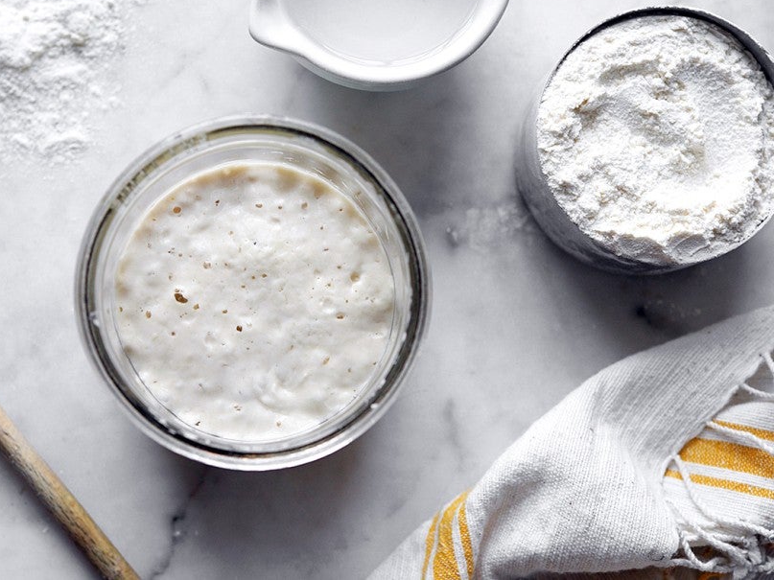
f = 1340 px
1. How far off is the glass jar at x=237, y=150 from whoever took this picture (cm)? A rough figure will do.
approx. 44 centimetres
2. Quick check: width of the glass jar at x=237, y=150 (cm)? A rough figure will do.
approx. 11 centimetres
